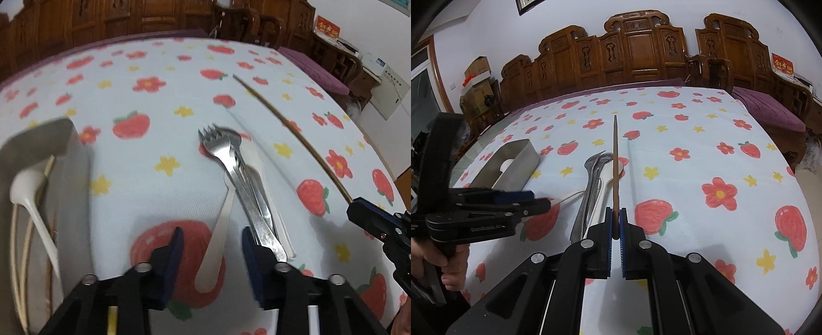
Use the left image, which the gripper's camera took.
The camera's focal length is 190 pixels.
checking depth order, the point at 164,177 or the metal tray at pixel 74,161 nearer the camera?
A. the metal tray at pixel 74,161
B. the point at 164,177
A. the metal tray at pixel 74,161
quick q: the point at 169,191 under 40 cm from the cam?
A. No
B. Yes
B. Yes
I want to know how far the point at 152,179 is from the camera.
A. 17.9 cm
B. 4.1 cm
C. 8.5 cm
A. 17.9 cm
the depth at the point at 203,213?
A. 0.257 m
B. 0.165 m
B. 0.165 m
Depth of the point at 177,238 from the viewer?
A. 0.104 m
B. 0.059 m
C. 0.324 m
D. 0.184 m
A. 0.104 m
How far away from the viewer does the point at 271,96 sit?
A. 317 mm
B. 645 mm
A. 317 mm
